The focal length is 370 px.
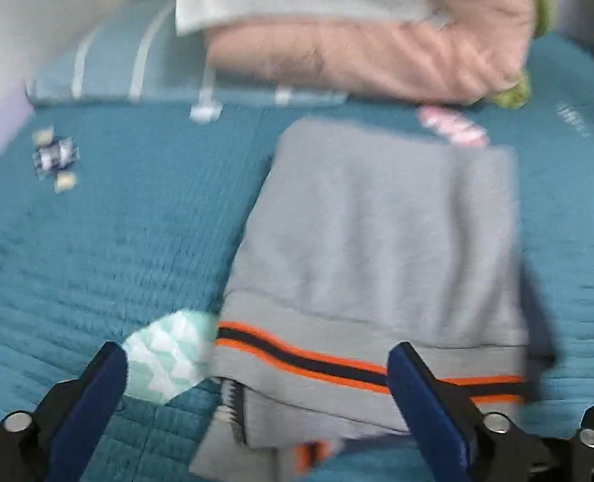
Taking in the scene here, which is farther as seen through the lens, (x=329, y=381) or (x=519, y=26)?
(x=519, y=26)

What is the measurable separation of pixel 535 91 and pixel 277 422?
2.173ft

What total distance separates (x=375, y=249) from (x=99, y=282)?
0.232 m

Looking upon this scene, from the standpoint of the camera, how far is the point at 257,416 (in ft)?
0.637

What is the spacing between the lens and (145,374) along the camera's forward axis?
242mm

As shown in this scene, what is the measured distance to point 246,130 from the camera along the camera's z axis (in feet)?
1.411

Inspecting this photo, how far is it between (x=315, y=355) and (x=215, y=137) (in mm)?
302

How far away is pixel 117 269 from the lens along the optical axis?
0.991 ft

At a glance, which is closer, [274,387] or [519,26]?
[274,387]

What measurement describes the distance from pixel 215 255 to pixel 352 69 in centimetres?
29.8

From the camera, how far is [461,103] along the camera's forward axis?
1.518 ft

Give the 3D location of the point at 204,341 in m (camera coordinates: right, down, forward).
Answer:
(-0.067, 0.074, 0.261)

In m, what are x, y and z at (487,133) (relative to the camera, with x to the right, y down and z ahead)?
(0.255, -0.142, 0.434)

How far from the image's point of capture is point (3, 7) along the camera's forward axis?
0.347m

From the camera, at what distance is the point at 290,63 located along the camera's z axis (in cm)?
44.0

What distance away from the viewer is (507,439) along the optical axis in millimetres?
66

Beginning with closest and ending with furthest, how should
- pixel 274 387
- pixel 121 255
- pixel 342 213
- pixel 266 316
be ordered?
1. pixel 274 387
2. pixel 266 316
3. pixel 342 213
4. pixel 121 255

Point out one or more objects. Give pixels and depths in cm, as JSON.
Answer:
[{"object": "pink padded jacket", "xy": [378, 55], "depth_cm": 42.1}, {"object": "folded grey sweater", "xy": [384, 245], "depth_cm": 25.6}, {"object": "teal bedspread", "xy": [88, 231], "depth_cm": 33.0}]
